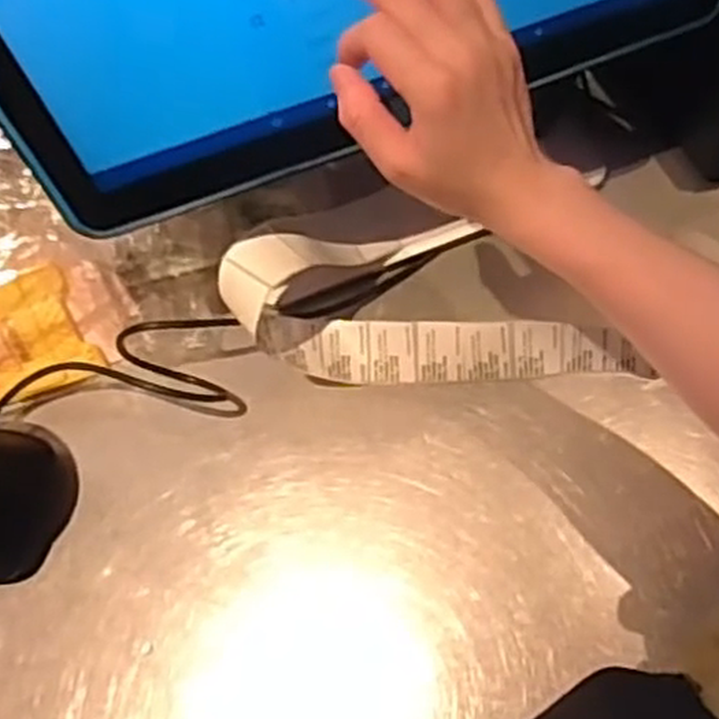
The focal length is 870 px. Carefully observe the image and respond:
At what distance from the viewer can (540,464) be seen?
0.545 metres

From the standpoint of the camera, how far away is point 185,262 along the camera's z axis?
0.639 meters

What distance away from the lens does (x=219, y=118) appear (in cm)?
47.0

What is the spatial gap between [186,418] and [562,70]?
324 millimetres

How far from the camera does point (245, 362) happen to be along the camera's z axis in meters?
0.609

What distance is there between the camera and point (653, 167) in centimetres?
61.8

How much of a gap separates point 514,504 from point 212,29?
31.7 cm

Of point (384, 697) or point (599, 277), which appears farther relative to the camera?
point (384, 697)

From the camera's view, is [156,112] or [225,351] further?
[225,351]

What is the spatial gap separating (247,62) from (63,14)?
0.264ft

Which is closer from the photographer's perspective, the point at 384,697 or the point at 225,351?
the point at 384,697

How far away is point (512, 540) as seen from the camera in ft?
1.771

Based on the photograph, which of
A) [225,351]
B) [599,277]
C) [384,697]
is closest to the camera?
[599,277]

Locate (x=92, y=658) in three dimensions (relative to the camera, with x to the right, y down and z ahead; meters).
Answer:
(-0.152, 0.178, 0.549)

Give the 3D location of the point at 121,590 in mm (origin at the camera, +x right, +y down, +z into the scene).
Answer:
(-139, 142, 564)

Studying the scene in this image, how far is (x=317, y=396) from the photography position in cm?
59.4

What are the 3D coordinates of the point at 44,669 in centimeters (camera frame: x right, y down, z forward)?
(-17.9, 18.3, 55.2)

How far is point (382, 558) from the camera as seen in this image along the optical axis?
1.839ft

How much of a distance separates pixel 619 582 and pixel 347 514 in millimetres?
179

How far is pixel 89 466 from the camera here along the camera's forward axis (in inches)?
23.66

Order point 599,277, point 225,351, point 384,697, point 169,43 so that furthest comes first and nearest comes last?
point 225,351, point 384,697, point 169,43, point 599,277

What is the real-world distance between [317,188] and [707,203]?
0.278 m

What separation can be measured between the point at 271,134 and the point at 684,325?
24.3cm
